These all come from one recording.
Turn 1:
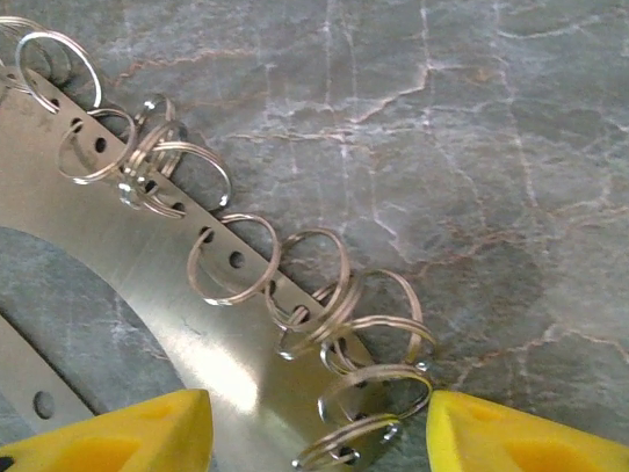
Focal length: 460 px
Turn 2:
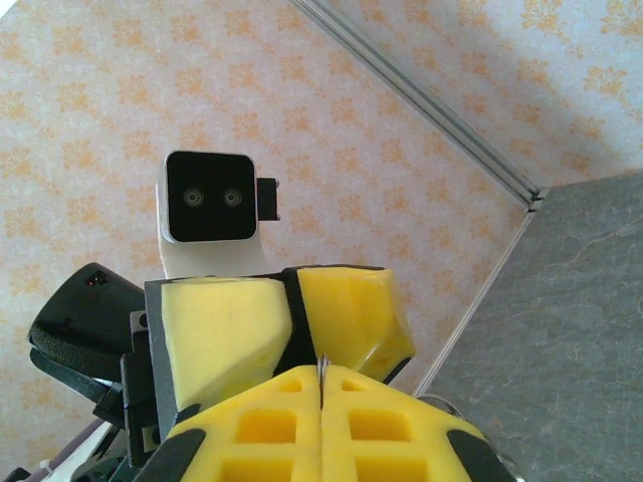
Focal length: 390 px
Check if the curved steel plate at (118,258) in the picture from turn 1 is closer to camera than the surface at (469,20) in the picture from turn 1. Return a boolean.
false

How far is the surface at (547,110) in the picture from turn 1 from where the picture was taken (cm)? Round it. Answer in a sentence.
The distance between the lens and the surface at (547,110) in the picture from turn 1 is 9 cm.

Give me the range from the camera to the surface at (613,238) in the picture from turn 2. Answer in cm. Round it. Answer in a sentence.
The camera is separated from the surface at (613,238) in the picture from turn 2 by 55 cm.

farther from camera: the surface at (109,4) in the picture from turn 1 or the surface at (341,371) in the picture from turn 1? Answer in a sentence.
When the surface at (109,4) in the picture from turn 1 and the surface at (341,371) in the picture from turn 1 are compared by camera distance, the farther is the surface at (109,4) in the picture from turn 1.

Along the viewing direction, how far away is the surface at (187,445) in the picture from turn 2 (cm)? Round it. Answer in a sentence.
Measured from the camera, the surface at (187,445) in the picture from turn 2 is 6 cm away.

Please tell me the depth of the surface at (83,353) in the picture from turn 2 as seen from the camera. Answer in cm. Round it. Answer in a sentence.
Looking through the camera, the surface at (83,353) in the picture from turn 2 is about 21 cm away.

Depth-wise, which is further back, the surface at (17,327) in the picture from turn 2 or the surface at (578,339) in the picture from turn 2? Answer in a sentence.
Given the surface at (17,327) in the picture from turn 2 and the surface at (578,339) in the picture from turn 2, the farther one from the lens is the surface at (17,327) in the picture from turn 2.

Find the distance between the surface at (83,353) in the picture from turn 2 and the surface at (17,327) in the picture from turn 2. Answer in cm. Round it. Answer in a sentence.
In the real scene, the surface at (83,353) in the picture from turn 2 and the surface at (17,327) in the picture from turn 2 are separated by 57 cm, point to point.

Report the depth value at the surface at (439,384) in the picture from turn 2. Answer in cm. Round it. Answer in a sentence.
As far as I can tell, the surface at (439,384) in the picture from turn 2 is 66 cm from the camera.

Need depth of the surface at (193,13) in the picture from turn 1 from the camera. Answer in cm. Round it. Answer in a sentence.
Along the camera's viewing axis, the surface at (193,13) in the picture from turn 1 is 12 cm out.

